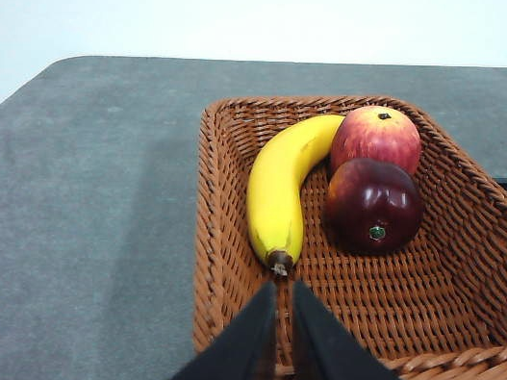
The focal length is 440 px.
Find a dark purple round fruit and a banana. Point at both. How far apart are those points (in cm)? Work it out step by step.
Dark purple round fruit: at (371, 216), depth ≈ 27.5 cm
Banana: at (284, 162), depth ≈ 32.1 cm
Gap in the image plane ≈ 6.7 cm
Depth gap = 32.1 - 27.5 = 4.6 cm
Distance = sqrt(gap in the image plane^2 + depth gap^2) = sqrt(6.7^2 + 4.6^2) = 8.1 cm
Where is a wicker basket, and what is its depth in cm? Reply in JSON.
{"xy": [470, 311], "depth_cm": 26.4}
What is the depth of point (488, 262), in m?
0.265
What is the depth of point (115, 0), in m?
0.642
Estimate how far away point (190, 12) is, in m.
0.661
